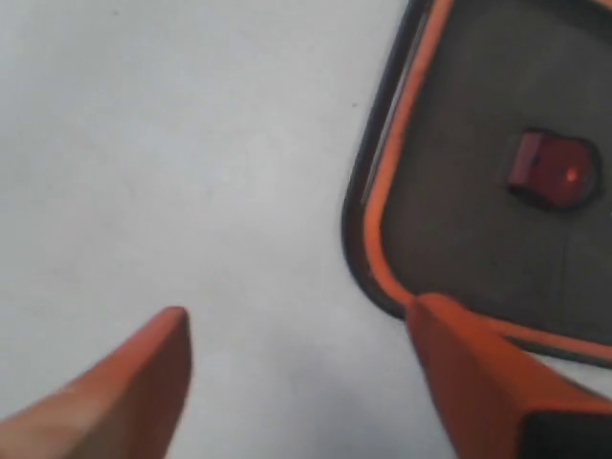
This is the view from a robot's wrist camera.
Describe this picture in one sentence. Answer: Two blurry gripper fingers reach in from the bottom edge over a pale surface, with a dark, orange-trimmed tray holding a small dark red object at the right.
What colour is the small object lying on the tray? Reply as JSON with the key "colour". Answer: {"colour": "dark red"}
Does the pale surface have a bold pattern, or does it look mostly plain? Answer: It looks mostly plain, with only faint mottling.
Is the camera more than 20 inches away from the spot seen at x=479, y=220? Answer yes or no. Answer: no
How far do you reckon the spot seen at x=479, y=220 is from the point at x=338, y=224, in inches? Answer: 2.5 inches
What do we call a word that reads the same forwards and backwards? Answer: It is called a palindrome.
